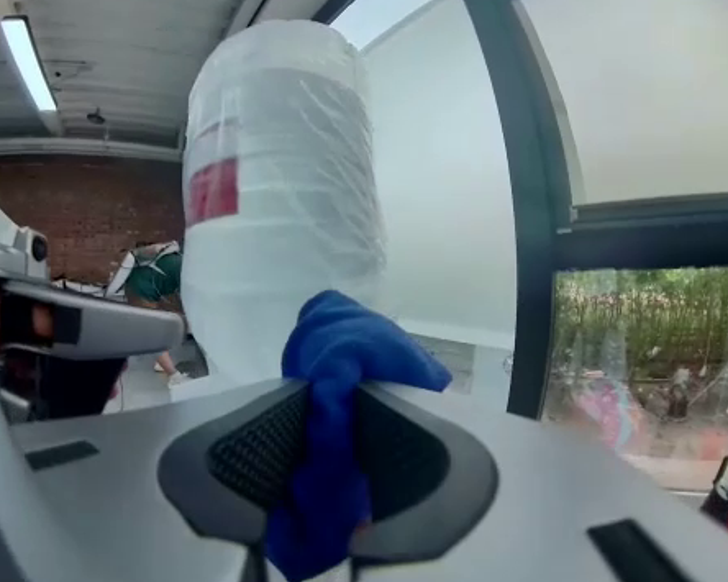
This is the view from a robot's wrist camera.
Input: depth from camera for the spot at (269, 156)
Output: Around 18.7 centimeters
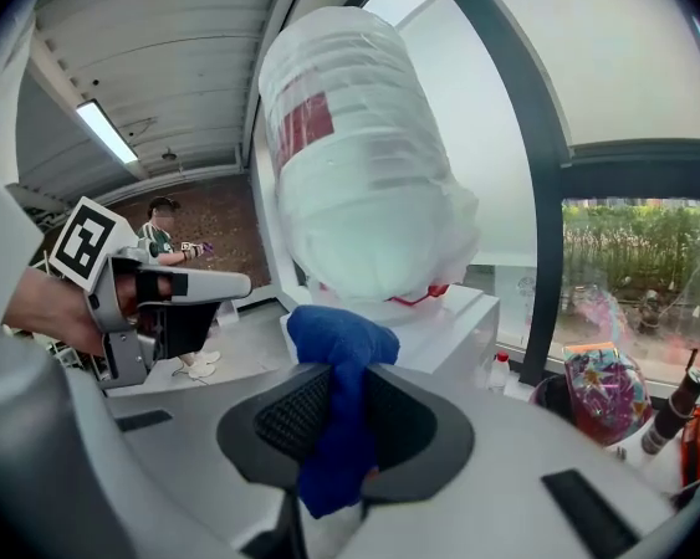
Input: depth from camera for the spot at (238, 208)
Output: Around 298.0 centimeters
